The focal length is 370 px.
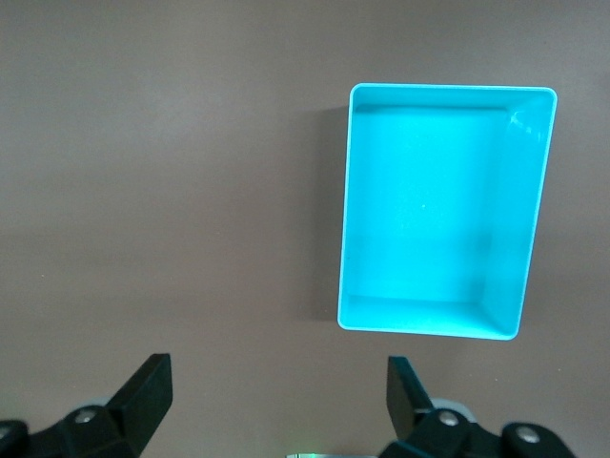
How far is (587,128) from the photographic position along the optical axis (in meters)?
0.516

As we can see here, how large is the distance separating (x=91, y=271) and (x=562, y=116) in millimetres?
775

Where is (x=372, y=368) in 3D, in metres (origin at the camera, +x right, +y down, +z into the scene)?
(0.110, 0.234, 0.622)

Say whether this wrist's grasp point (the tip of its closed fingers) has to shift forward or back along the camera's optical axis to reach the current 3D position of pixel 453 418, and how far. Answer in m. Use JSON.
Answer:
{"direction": "back", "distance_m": 0.061}

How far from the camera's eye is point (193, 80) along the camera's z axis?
21.62 inches

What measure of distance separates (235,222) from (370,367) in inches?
13.01

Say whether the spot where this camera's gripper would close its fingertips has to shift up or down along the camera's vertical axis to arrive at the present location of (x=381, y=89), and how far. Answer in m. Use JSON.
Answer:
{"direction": "up", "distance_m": 0.230}

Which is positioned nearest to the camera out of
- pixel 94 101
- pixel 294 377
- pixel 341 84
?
pixel 341 84

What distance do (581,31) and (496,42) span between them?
11.0 cm

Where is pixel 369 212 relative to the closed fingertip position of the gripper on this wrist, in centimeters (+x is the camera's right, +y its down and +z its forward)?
(10.7, -8.8, 40.7)

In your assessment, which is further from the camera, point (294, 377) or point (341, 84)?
point (294, 377)

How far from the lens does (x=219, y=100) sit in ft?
1.812

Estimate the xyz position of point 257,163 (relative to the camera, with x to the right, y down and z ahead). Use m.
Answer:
(-0.076, -0.103, 0.567)

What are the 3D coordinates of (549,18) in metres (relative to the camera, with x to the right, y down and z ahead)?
(0.326, -0.285, 0.493)

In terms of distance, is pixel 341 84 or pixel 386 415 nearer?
pixel 341 84

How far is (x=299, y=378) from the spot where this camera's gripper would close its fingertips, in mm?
512

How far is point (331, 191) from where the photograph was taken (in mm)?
567

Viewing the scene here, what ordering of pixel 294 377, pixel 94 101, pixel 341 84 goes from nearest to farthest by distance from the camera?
pixel 341 84 < pixel 94 101 < pixel 294 377

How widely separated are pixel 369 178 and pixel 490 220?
193 mm

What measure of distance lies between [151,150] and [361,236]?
1.171 feet

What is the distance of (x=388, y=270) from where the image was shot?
1.928 ft

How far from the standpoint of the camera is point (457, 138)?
53.6cm

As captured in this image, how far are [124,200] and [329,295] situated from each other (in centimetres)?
36.7

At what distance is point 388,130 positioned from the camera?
1.778ft

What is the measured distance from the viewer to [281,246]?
591 millimetres

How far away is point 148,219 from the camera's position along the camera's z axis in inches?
23.64

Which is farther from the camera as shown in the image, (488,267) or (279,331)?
(279,331)
